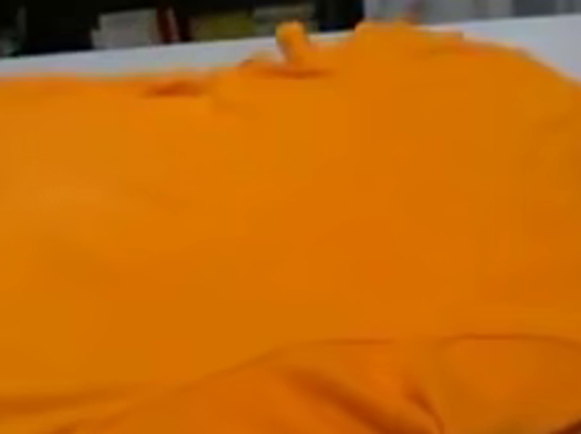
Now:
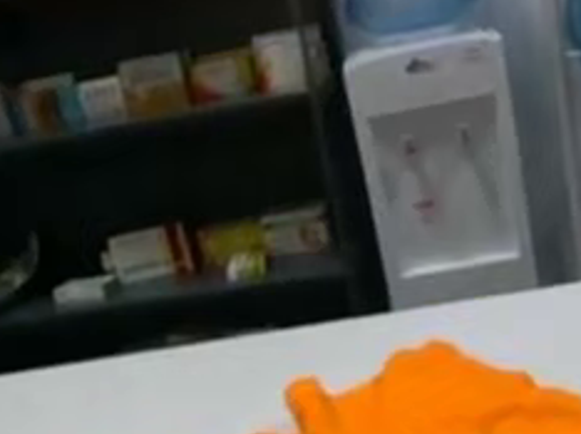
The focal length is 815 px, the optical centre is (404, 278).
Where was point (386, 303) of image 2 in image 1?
hidden
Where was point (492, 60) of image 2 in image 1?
out of view
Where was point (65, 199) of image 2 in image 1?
out of view
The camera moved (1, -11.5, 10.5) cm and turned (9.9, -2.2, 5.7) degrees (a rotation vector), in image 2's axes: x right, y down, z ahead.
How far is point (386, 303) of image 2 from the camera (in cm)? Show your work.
Match in image 1: hidden, so can't triangulate
Depth ≈ 181.4 cm
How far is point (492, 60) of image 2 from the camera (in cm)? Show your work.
Match in image 1: out of view, so can't triangulate
Depth ≈ 147.6 cm
